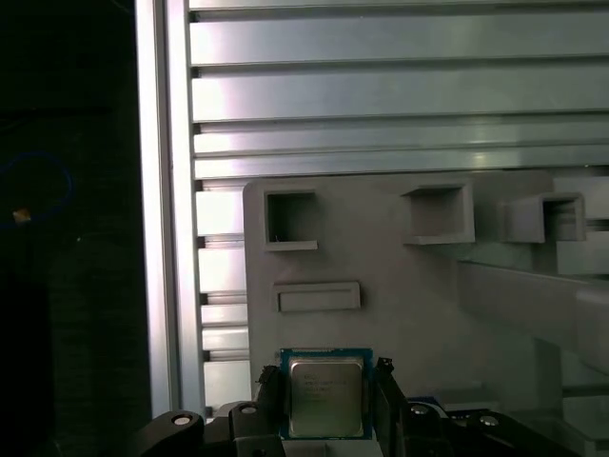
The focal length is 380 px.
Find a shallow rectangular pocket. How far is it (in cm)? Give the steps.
Pixel: (326, 295)
Opposite edges: (273, 298), (359, 295)
Size in pixels = sqrt((359 - 273)^2 + (298 - 295)^2) = 86 px
True size ≈ 5.6 cm
Depth = focal length * true size / size in pixels = 380 * 5.6 / 86 = 24.7 cm
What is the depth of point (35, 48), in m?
1.10
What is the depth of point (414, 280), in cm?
26.1
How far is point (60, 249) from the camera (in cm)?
110.9
